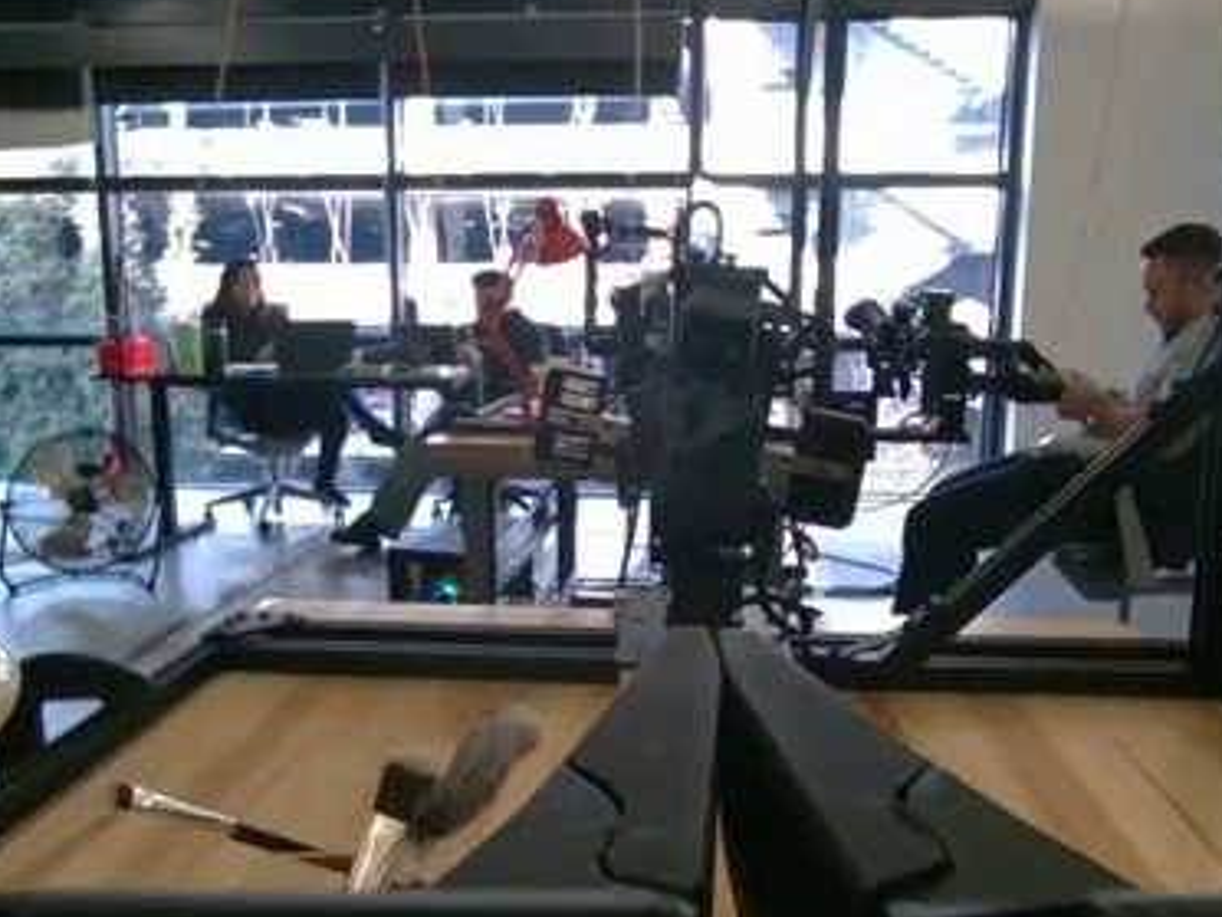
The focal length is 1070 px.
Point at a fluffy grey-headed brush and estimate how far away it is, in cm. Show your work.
Location: (500, 737)
Edge pixels: (421, 842), (525, 707)
Apparent span = √((525 - 421)² + (842 - 707)²) = 170 px
Actual span ≈ 5.9 cm
Distance from the camera = focal length · actual span / apparent span = 1070 · 5.9 / 170 = 37.1 cm
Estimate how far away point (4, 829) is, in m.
0.55
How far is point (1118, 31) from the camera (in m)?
3.79
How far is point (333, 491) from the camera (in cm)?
424.9
